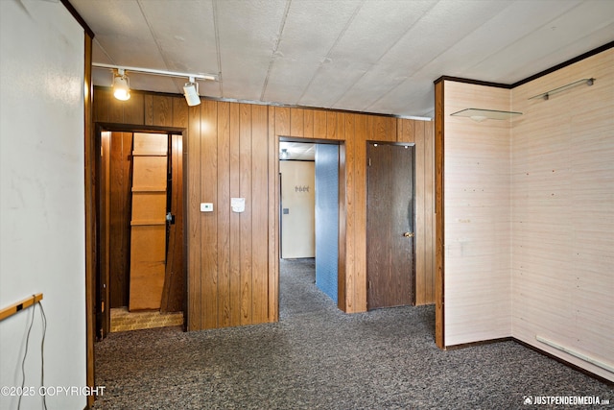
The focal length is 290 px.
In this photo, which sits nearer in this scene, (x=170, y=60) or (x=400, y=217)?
(x=170, y=60)

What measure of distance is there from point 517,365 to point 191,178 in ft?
11.3

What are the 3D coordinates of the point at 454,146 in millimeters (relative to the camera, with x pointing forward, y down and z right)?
(2686, -540, 1359)

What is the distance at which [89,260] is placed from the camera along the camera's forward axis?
75.1 inches

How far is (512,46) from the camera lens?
2.15 metres

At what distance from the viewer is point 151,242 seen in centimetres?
370

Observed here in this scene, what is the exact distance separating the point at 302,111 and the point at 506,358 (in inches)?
124

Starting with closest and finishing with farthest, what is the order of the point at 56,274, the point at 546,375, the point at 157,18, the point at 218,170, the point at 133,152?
the point at 56,274 < the point at 157,18 < the point at 546,375 < the point at 218,170 < the point at 133,152

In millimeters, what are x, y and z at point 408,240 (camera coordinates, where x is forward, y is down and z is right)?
(3879, 473, 1349)

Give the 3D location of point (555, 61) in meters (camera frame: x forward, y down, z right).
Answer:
(2.38, -1.17, 2.04)

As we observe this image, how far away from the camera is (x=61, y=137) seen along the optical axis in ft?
5.23

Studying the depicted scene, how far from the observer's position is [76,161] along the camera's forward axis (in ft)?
5.74

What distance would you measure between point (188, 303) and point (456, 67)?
343cm

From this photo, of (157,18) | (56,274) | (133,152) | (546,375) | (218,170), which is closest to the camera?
(56,274)

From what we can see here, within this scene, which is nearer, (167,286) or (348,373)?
(348,373)

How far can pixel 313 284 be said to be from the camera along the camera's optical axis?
16.1 ft

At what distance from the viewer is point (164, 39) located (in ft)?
6.76

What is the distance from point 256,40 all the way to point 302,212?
17.5 ft

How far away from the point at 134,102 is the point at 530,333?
4441 mm

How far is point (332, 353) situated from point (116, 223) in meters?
3.10

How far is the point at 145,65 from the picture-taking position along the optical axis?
2449 millimetres

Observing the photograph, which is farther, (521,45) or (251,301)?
(251,301)

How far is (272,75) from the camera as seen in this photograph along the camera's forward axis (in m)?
2.64
